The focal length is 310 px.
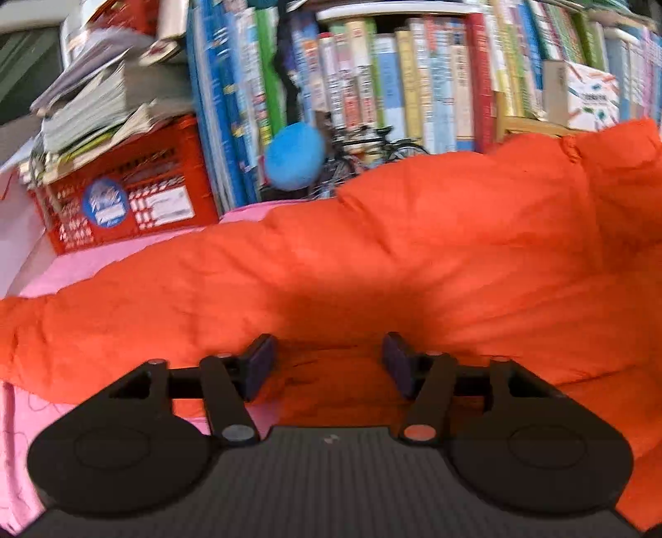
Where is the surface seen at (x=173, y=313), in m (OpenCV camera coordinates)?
(-0.090, 0.027, 0.160)

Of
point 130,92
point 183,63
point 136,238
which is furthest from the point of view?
point 136,238

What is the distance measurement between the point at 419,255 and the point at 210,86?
294 millimetres

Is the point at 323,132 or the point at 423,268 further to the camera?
the point at 323,132

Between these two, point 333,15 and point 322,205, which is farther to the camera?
point 333,15

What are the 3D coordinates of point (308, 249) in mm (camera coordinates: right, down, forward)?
(-12, -10, 171)

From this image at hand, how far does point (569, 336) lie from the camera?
0.110 meters

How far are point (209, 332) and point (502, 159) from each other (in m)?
0.236

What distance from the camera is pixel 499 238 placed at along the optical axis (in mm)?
166

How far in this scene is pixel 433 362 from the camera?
94mm

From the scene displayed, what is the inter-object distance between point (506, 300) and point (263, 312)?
0.404 feet

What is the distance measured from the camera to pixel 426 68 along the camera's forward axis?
0.303 meters

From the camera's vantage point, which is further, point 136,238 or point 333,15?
point 136,238

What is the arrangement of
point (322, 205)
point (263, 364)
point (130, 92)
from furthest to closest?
point (130, 92) > point (322, 205) > point (263, 364)

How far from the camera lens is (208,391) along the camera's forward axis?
0.075 meters

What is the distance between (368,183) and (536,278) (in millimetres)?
120

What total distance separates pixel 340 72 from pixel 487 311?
1.012 ft

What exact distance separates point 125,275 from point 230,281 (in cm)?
10.1

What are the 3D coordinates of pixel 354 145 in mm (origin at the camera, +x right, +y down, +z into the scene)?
(29, -146, 349)

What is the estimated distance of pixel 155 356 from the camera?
0.469ft

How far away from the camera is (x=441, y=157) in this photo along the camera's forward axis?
195 mm

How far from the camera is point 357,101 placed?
0.330 meters

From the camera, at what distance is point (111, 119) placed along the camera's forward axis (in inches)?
9.28
